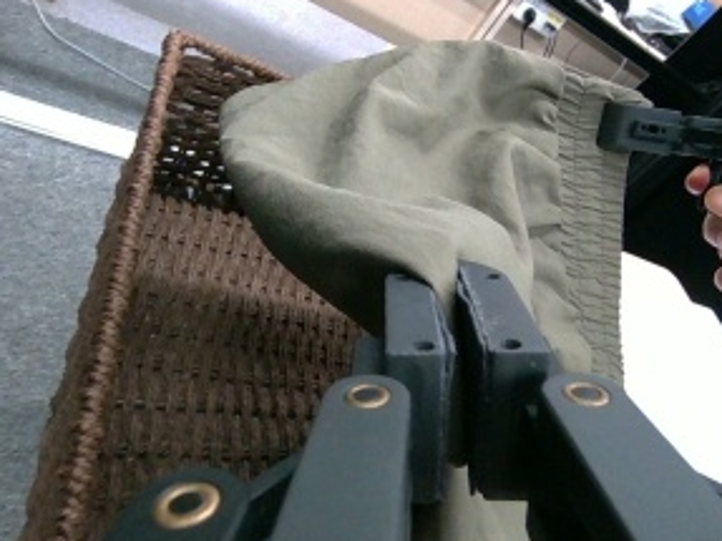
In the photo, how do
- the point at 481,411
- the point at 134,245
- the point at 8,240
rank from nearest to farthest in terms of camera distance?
the point at 481,411, the point at 134,245, the point at 8,240

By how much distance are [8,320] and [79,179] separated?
15.04 inches

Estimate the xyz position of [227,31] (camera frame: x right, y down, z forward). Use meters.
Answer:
(-0.470, -0.849, 1.966)

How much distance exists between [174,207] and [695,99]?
5.095 feet

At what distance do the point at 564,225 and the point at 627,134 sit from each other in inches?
2.65

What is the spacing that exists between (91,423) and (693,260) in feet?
5.429

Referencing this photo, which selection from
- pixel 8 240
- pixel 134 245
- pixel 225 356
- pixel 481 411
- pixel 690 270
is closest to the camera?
pixel 481 411

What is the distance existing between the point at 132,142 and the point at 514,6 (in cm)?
120.6

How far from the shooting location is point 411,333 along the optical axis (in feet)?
0.281

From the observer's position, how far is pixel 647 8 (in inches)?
74.84

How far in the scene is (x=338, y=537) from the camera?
0.050 metres

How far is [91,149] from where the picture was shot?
4.271ft

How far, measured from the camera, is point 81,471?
0.564 feet

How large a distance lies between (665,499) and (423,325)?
0.142 feet

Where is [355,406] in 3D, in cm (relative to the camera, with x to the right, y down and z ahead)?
(-0.1, 1.7, 7.0)

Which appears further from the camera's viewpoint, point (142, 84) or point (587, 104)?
point (142, 84)

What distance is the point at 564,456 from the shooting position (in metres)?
0.064

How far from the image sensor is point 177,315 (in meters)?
0.353

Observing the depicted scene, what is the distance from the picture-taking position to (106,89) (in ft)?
4.797

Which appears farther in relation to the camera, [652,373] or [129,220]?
[652,373]

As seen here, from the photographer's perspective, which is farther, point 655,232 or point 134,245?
point 655,232

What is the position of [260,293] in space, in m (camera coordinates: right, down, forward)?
(-0.071, 0.016, 0.397)

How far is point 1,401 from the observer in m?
0.892
